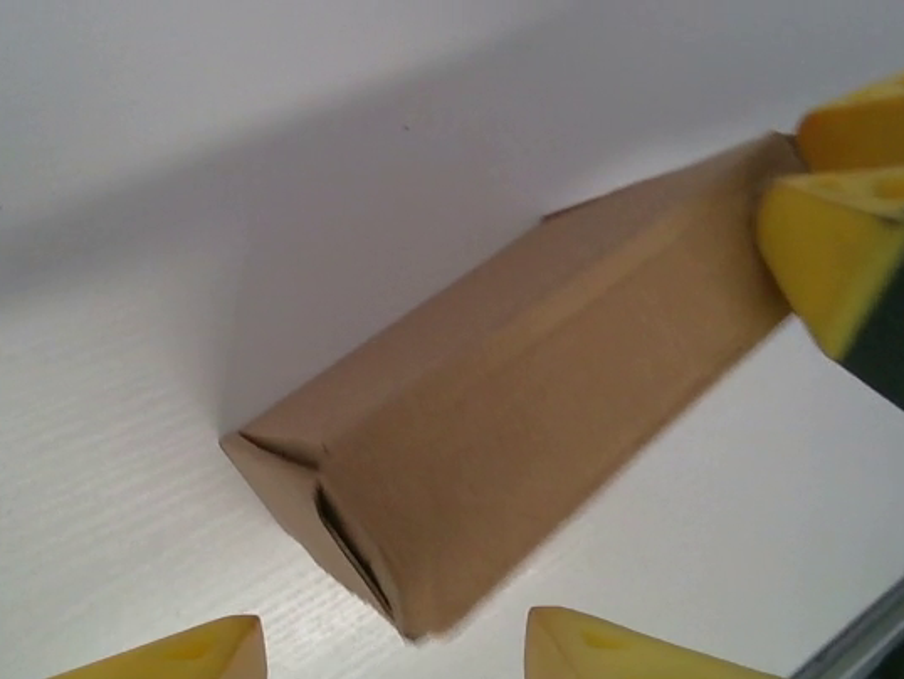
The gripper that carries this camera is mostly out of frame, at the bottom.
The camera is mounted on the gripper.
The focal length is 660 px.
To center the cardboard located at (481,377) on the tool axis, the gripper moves 1.8cm to the right and 2.2cm up.
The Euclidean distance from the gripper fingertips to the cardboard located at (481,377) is 5.3cm.
